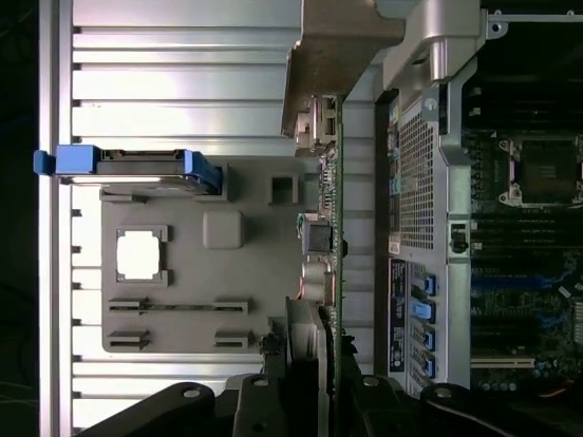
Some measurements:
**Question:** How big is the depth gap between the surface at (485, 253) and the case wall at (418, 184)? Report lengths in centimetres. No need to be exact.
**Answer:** 9 cm

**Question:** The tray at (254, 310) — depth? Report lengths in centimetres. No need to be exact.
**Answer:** 44 cm

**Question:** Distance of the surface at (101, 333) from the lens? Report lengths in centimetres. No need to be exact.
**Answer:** 44 cm

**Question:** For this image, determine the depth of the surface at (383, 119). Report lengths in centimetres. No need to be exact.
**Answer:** 44 cm

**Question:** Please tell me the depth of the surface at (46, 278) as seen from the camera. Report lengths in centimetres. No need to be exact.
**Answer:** 45 cm

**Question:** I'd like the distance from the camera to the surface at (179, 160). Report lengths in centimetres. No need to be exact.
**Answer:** 30 cm

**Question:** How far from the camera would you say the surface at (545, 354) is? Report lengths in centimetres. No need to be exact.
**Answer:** 44 cm

